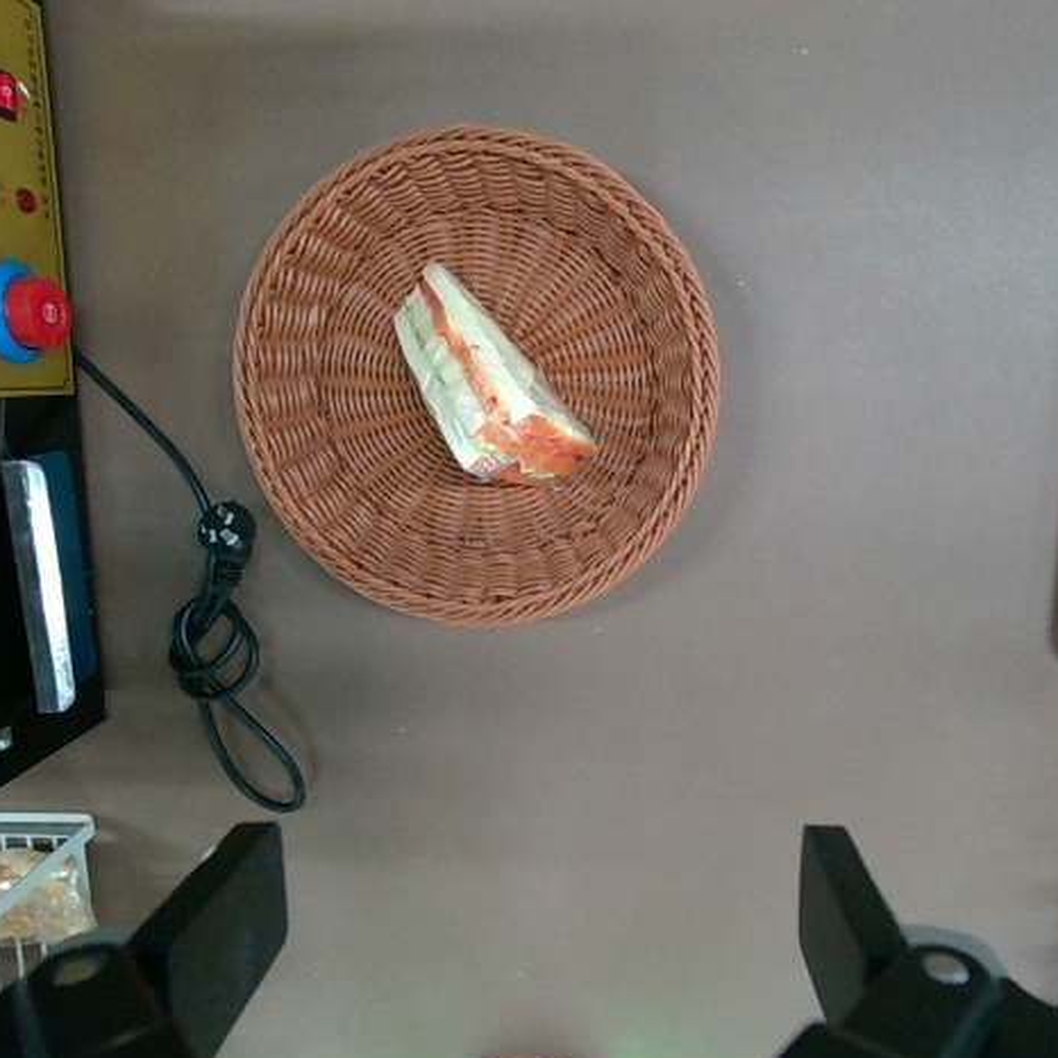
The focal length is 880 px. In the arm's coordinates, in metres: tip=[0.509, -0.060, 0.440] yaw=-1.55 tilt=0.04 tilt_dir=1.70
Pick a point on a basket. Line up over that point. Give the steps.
Basket: at (580, 271)
Where the gripper would land: (616, 533)
Error right in the picture ≈ -0.022 m
Error up in the picture ≈ 0.160 m
Picture right, in the arm's axes = (cos(yaw), sin(yaw)) = (cos(-1.55), sin(-1.55)) = (0.021, -1.000)
Picture up, in the arm's axes = (-sin(yaw), cos(yaw)) = (1.000, 0.021)
Move = error right × picture right + error up × picture up = -0.022 × (0.021, -1.000) + 0.160 × (1.000, 0.021) = (0.160, 0.025) m
Target = tip + move = (0.509, -0.060) + (0.160, 0.025) = (0.669, -0.035) m
Distance to move = √(0.160² + 0.025²) = 0.162 m
Already lined up (within 0.02 m)? 0.162 ≥ 0.02, so no
